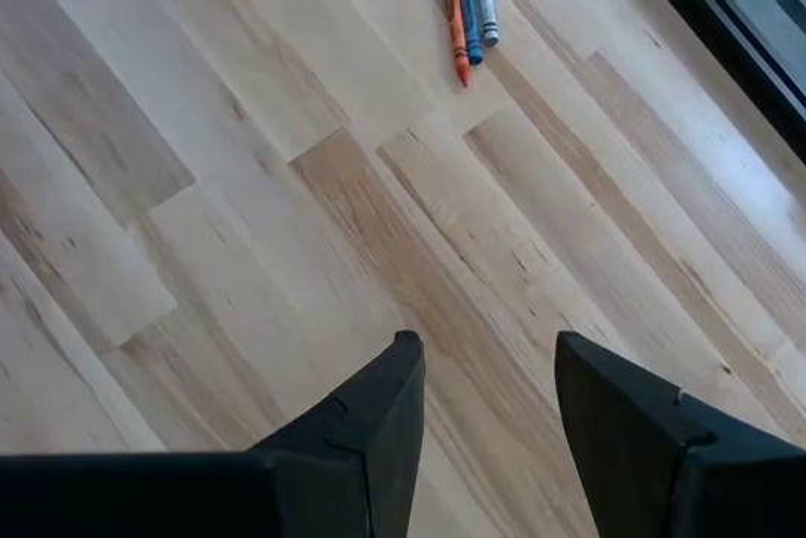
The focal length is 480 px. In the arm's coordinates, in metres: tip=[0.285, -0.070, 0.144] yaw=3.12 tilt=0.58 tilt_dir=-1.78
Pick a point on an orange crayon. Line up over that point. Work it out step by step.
Orange crayon: pixel (460, 50)
Going straight down, the gripper lands at: (434, 361)
Error right in the picture ≈ 0.012 m
Error up in the picture ≈ 0.184 m
Picture right, in the arm's axes = (cos(yaw), sin(yaw)) = (cos(3.12), sin(3.12)) = (-1.000, 0.022)
Picture up, in the arm's axes = (-sin(yaw), cos(yaw)) = (-0.022, -1.000)
Move = error right · picture right + error up · picture up = 0.012 · (-1.000, 0.022) + 0.184 · (-0.022, -1.000) = (-0.016, -0.184) m
Target = tip + move = (0.285, -0.070) + (-0.016, -0.184) = (0.269, -0.254) m
Distance to move = √((-0.016)² + (-0.184)²) = 0.185 m
Lined up before moving (within 0.02 m)? 0.185 ≥ 0.02, so no
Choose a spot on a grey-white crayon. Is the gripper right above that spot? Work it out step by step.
Grey-white crayon: pixel (490, 21)
Going straight down, the gripper lands at: (434, 361)
Error right in the picture ≈ 0.031 m
Error up in the picture ≈ 0.206 m
Picture right, in the arm's axes = (cos(yaw), sin(yaw)) = (cos(3.12), sin(3.12)) = (-1.000, 0.022)
Picture up, in the arm's axes = (-sin(yaw), cos(yaw)) = (-0.022, -1.000)
Move = error right · picture right + error up · picture up = 0.031 · (-1.000, 0.022) + 0.206 · (-0.022, -1.000) = (-0.036, -0.205) m
Target = tip + move = (0.285, -0.070) + (-0.036, -0.205) = (0.249, -0.275) m
Distance to move = √((-0.036)² + (-0.205)²) = 0.208 m
Lined up (within 0.02 m)? 0.208 ≥ 0.02, so no
